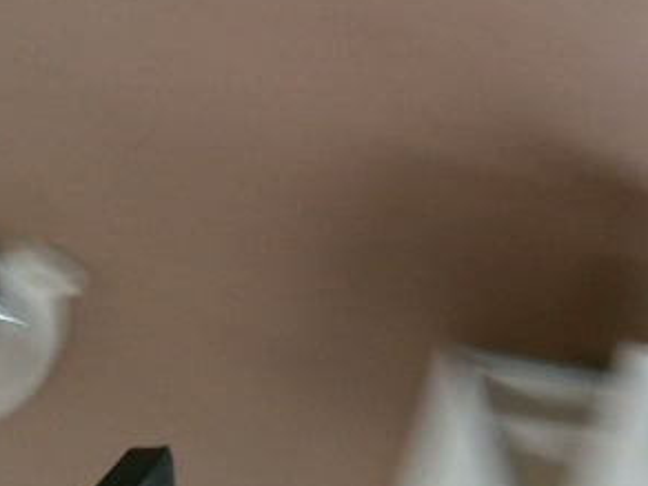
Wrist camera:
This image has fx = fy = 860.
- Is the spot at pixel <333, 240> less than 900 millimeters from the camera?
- Yes.
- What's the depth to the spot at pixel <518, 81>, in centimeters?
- Approx. 54.3 centimeters.
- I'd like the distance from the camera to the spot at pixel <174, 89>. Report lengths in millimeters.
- Approx. 544 millimeters.
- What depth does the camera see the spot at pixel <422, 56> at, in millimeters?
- Approx. 536 millimeters.
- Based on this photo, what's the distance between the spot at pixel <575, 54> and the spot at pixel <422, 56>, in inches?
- Approx. 4.0 inches.
